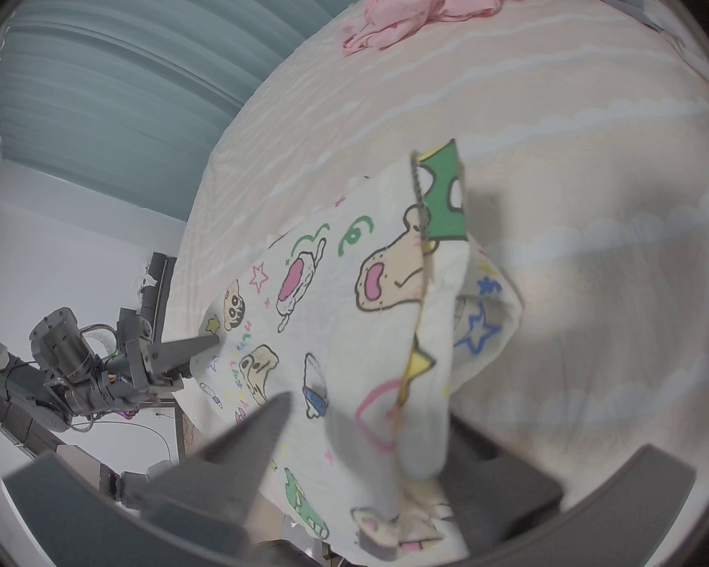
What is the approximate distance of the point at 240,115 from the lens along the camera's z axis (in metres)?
0.870

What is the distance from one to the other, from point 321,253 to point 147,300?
249.3 centimetres

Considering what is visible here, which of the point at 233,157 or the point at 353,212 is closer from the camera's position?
the point at 353,212

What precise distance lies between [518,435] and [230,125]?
1.567 m

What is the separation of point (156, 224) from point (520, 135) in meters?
2.836

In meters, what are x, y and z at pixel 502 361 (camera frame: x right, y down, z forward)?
(0.073, 0.038, 0.091)

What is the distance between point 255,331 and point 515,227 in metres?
0.217

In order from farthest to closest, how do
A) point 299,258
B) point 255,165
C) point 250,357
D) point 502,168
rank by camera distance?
point 255,165 > point 250,357 > point 299,258 > point 502,168

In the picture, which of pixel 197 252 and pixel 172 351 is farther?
pixel 197 252

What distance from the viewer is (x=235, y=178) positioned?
0.465m

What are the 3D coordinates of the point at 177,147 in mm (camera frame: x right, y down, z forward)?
(-1360, -1059, 1179)

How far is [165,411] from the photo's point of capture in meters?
1.618

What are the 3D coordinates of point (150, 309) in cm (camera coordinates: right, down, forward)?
(-201.3, 26.0, 160.0)

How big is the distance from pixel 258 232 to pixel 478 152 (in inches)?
10.74

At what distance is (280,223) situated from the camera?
0.247m

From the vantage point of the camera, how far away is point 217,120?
3.595 feet

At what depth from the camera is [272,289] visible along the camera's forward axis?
0.599 feet

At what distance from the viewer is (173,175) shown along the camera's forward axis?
140.2 centimetres

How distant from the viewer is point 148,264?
5.521 ft

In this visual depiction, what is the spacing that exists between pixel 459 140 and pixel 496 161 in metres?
0.033

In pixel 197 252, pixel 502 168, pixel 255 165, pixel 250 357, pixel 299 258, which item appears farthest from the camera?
pixel 197 252

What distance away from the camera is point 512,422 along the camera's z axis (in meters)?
0.080

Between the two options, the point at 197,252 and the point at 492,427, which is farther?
the point at 197,252
